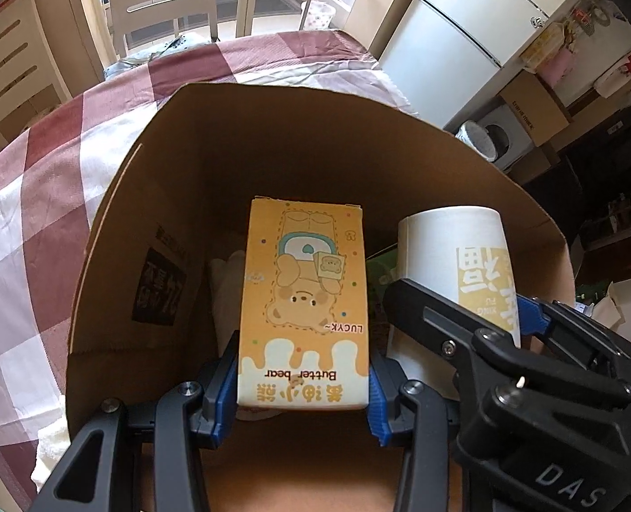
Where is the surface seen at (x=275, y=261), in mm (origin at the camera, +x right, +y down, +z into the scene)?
(-14, 2, 97)

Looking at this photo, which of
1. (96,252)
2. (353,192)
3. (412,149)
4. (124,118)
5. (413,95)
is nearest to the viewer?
(96,252)

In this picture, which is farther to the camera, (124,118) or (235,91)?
(124,118)

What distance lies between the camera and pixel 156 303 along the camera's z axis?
105 millimetres

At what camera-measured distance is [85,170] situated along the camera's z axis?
20.7cm

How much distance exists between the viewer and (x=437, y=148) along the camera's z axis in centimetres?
11.4

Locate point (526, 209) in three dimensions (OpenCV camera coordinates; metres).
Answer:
(0.124, -0.028, 0.124)

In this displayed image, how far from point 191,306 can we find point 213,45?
0.368 metres

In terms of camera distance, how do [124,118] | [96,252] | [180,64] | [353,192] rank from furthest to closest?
[180,64]
[124,118]
[353,192]
[96,252]

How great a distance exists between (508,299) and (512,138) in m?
1.529

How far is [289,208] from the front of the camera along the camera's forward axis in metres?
0.106

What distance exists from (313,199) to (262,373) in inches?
4.29

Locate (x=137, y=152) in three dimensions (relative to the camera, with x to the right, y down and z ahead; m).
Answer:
(-0.055, -0.033, 0.068)

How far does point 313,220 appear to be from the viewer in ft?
0.345

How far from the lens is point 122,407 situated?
2.25 inches

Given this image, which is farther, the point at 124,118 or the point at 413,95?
the point at 413,95

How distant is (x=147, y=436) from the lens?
57 millimetres

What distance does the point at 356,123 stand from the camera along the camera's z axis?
10.9 centimetres

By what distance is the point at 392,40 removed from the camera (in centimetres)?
111.4

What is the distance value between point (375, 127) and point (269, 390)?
11.3 centimetres

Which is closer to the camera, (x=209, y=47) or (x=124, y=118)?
(x=124, y=118)

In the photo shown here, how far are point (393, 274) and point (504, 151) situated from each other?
1.510 meters

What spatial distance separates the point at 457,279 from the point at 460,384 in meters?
0.041
